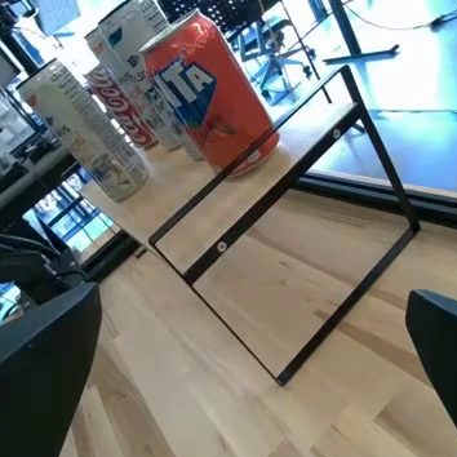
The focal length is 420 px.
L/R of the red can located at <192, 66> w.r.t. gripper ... Left.
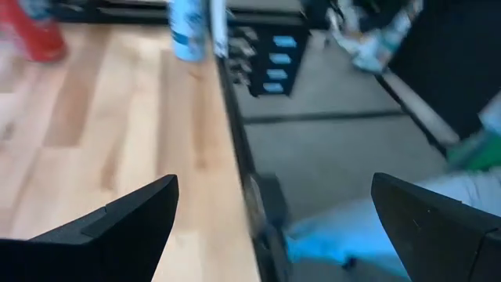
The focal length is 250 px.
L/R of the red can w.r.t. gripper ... Left.
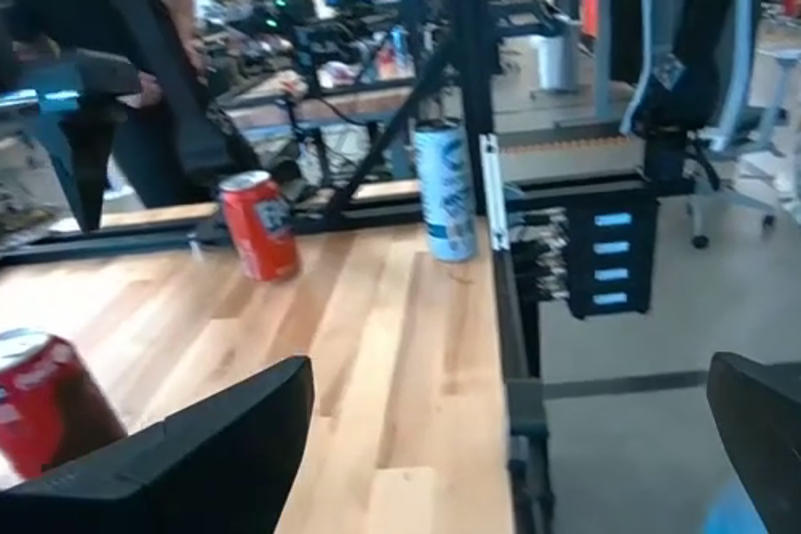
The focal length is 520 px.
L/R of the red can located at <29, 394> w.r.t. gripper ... Left.
